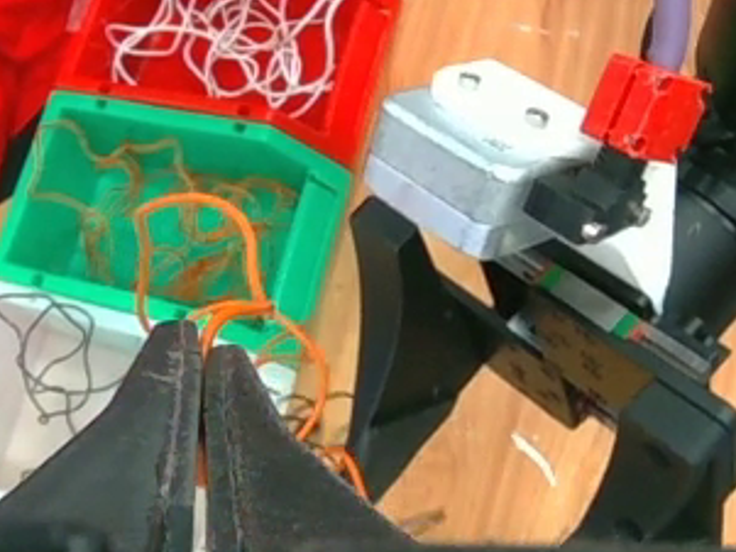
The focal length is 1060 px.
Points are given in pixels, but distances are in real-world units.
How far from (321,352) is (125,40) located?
23.3 cm

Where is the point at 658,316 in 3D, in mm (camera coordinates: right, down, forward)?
(74, 10, 290)

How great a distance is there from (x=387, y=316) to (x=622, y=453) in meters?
0.080

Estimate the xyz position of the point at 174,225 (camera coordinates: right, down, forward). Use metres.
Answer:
(-0.120, -0.031, 0.642)

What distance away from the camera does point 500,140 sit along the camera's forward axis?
23.6 centimetres

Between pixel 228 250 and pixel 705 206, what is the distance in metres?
0.373

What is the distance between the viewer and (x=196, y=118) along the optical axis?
59.2 centimetres

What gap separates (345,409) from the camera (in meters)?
0.616

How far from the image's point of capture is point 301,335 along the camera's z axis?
0.595m

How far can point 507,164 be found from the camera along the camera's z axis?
23.1 cm

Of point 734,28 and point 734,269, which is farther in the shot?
point 734,269

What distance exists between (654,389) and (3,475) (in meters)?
0.458

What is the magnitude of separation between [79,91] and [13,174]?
0.106m

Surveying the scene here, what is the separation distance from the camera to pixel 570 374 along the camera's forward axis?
1.023 ft

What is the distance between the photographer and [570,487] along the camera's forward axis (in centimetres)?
58.6

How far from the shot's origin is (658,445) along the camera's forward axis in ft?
0.855

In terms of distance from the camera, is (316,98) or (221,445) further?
(316,98)

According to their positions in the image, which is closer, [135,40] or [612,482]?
[612,482]

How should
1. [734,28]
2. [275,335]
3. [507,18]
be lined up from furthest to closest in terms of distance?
[507,18] → [275,335] → [734,28]

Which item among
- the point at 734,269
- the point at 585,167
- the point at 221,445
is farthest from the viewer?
the point at 734,269

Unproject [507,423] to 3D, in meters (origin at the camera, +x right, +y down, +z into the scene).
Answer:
(0.073, 0.080, 0.600)

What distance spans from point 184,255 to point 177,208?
0.031 metres

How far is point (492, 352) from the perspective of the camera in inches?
14.18
